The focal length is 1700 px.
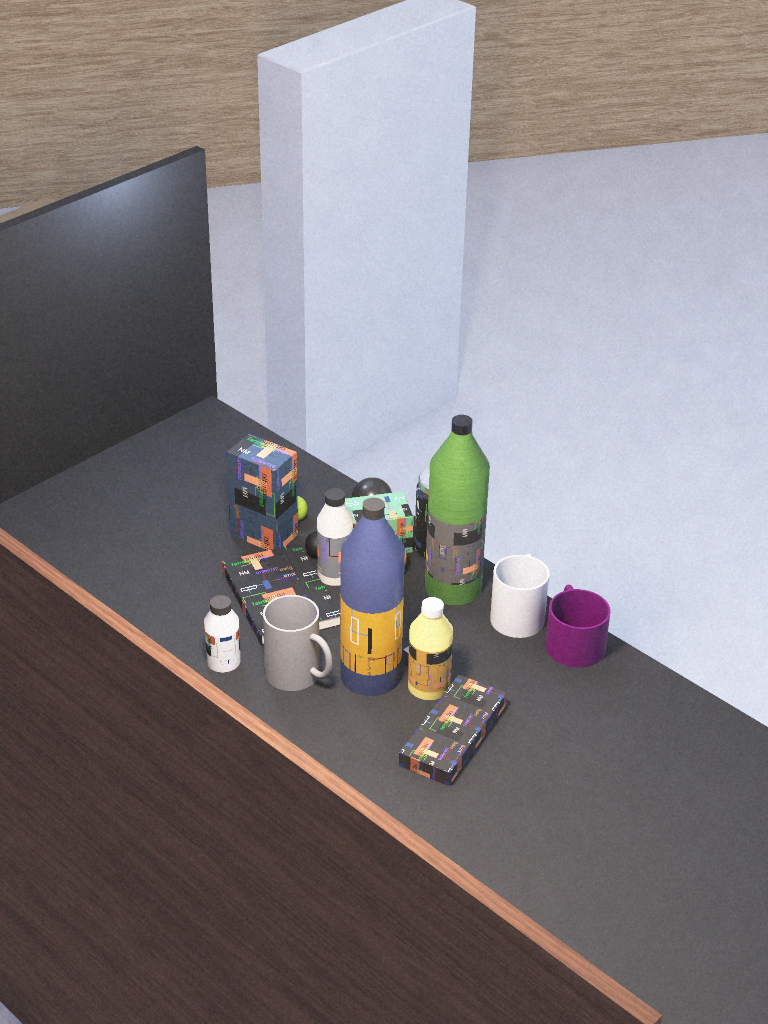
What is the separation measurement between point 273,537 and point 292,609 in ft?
0.816

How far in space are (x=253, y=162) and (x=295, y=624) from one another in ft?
11.259

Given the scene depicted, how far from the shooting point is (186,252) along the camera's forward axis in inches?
111.77

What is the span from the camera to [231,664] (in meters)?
2.464

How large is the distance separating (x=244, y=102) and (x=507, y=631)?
3.367 metres

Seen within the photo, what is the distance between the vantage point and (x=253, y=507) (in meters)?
2.658

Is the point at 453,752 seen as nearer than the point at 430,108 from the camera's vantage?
Yes

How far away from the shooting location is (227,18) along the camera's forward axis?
17.400 feet

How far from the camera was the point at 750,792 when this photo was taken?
2.297m

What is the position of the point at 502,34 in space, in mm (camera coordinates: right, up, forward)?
(388, 1564, 5568)

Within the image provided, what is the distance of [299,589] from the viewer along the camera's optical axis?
2.587 metres

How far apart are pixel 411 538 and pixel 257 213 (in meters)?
3.023

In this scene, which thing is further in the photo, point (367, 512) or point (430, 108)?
point (430, 108)

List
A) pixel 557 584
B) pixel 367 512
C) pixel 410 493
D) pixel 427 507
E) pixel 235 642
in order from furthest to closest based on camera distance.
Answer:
pixel 410 493 > pixel 557 584 > pixel 427 507 > pixel 235 642 > pixel 367 512

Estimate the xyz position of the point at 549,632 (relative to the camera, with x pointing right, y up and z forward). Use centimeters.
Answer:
(24.2, -17.6, 248.9)

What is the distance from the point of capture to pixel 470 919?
1785 mm

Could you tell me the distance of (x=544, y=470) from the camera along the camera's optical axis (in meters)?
4.392
